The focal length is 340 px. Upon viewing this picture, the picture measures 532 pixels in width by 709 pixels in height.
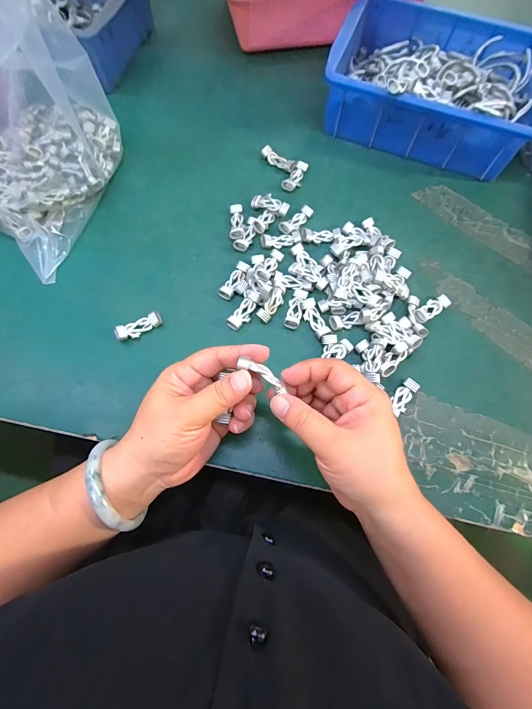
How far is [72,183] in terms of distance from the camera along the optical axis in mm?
381

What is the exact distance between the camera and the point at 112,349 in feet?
1.103

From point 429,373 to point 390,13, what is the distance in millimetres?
461

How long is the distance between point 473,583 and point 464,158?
0.433m

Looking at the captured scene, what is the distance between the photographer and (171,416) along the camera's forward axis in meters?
0.233

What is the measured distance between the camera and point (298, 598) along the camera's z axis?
205 millimetres

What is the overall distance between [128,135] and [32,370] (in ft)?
1.021

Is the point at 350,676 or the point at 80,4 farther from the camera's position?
the point at 80,4

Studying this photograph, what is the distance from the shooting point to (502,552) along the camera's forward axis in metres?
0.956

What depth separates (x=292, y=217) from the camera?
39.3 cm

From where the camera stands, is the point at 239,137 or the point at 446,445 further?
the point at 239,137

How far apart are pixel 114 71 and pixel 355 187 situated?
1.167 ft

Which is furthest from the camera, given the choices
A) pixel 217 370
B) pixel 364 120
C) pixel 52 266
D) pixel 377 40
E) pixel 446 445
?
pixel 377 40

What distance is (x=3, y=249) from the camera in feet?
1.207

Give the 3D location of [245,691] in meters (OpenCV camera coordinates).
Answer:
(-0.009, 0.147, 0.150)

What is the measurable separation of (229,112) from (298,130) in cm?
9.7

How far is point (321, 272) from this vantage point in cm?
36.1

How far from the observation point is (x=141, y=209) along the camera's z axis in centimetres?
39.7

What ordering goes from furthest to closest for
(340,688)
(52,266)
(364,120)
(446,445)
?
(364,120)
(52,266)
(446,445)
(340,688)

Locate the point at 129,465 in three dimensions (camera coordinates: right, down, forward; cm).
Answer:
(-9.3, 7.6, 23.5)

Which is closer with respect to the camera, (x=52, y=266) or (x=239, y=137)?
(x=52, y=266)

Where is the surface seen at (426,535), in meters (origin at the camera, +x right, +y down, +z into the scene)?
(0.102, 0.116, 0.219)

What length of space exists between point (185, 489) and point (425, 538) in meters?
0.224
